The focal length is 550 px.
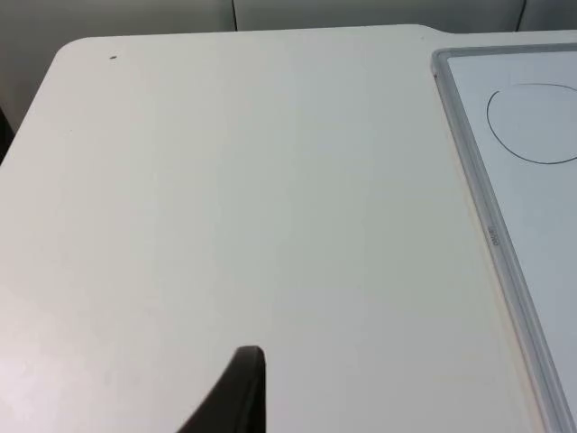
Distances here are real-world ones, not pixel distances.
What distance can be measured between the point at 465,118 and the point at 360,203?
16.8 cm

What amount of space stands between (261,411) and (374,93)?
0.591 m

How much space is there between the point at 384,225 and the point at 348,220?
0.110ft

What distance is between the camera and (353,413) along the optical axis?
0.395m

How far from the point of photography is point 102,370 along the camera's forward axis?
0.426 meters

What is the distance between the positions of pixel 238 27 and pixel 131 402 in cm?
58.4

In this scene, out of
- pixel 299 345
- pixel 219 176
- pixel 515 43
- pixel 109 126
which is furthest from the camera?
pixel 515 43

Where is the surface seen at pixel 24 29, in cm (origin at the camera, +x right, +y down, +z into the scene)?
(-39.1, -28.9, 81.7)

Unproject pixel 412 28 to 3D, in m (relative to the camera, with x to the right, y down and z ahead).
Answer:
(0.159, -0.262, 0.737)

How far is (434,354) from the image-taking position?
42.3cm

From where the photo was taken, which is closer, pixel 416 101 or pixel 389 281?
pixel 389 281

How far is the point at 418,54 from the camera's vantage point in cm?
69.5

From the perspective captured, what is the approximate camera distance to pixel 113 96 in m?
0.663

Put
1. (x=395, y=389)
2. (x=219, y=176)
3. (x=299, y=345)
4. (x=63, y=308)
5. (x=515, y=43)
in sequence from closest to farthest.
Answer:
(x=395, y=389) → (x=299, y=345) → (x=63, y=308) → (x=219, y=176) → (x=515, y=43)

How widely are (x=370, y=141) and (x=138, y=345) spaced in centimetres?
31.5

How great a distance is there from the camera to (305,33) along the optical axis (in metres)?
0.740

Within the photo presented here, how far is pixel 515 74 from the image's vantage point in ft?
2.116

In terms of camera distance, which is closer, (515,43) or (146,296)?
(146,296)

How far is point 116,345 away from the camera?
1.442ft

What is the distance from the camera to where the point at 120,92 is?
66.9 cm

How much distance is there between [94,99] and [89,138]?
0.074 m

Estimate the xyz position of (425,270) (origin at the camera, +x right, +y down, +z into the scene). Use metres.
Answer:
(0.115, 0.037, 0.475)

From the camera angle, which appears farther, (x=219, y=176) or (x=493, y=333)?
(x=219, y=176)
